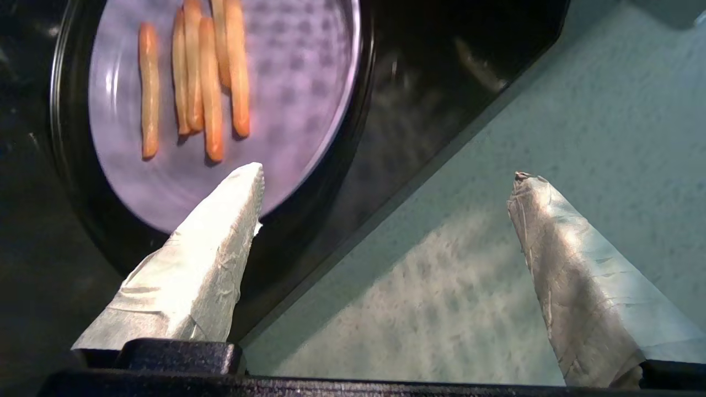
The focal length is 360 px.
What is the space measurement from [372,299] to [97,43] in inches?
10.42

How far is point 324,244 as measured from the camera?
216 mm

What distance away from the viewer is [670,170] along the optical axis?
19.4 centimetres

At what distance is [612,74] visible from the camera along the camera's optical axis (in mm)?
207

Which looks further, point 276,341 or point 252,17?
point 276,341

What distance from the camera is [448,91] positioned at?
0.191 metres

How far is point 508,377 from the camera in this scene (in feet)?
0.724

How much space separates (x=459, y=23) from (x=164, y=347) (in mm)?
196

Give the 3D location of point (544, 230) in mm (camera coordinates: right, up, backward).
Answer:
(53, -9, -98)

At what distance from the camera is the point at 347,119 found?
21.0cm

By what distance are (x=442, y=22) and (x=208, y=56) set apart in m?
0.144

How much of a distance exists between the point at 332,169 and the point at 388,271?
0.092 meters

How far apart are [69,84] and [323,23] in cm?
24.4

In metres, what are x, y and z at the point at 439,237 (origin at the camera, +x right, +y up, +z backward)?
(0.059, -0.028, -0.245)

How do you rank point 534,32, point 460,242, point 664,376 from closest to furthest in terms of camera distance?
1. point 664,376
2. point 534,32
3. point 460,242

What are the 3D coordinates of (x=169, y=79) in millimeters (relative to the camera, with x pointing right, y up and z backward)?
(-129, 83, -246)

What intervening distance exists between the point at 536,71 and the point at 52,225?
35.9 centimetres

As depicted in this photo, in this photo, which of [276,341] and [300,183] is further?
[276,341]

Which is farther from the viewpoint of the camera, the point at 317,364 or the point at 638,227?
the point at 317,364

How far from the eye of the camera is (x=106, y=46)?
0.808ft

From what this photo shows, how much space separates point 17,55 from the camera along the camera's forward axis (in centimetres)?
30.9

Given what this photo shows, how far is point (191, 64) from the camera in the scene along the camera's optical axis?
0.750 feet

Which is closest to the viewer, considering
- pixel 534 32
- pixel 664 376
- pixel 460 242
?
pixel 664 376
